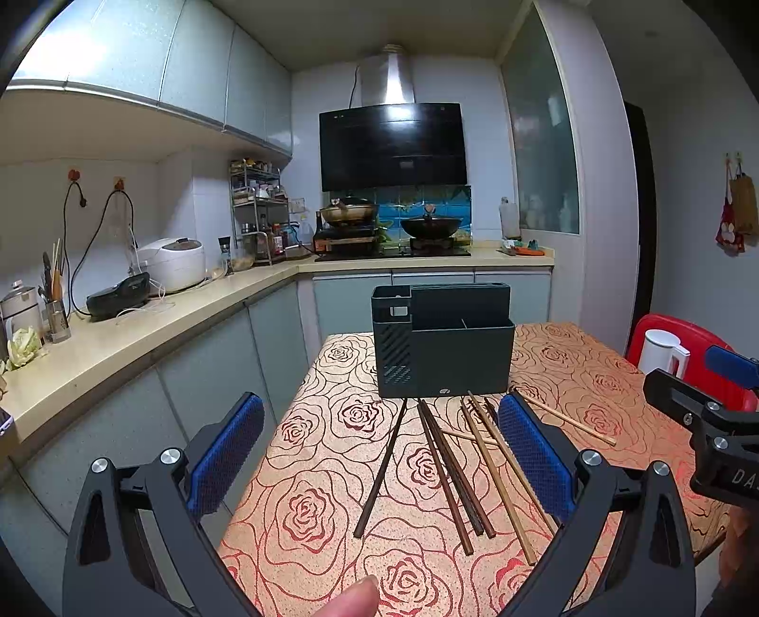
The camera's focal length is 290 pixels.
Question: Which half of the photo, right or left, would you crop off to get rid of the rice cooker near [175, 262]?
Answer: Left

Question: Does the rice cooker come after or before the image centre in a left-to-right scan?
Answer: Before

